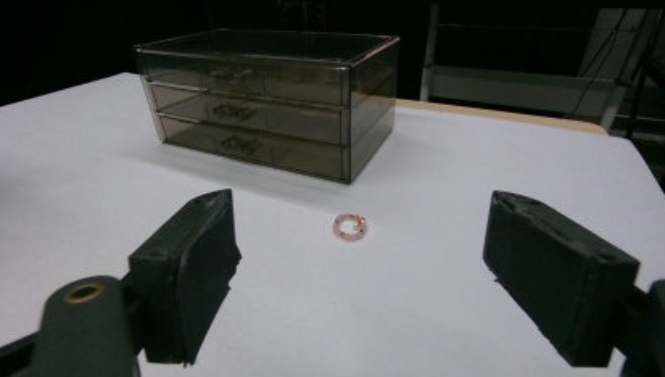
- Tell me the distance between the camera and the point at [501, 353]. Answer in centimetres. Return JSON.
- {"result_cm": 17.4}
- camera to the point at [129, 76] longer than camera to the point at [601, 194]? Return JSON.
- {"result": true}
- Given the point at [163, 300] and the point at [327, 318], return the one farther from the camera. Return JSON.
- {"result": "point at [327, 318]"}
